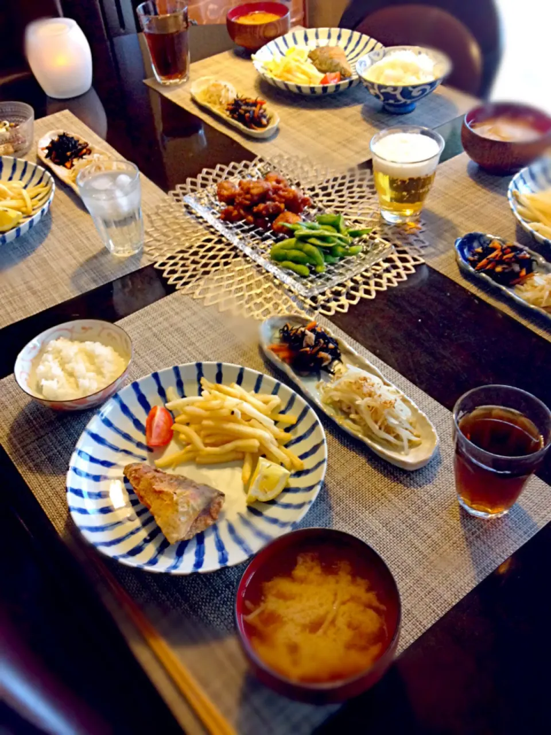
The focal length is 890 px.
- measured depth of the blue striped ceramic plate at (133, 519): 711 mm.
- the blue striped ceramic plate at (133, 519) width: 210 mm.
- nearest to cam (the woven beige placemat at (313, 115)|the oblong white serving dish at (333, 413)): The oblong white serving dish.
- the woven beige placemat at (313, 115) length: 456 mm.
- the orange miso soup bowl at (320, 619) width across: 121 mm.
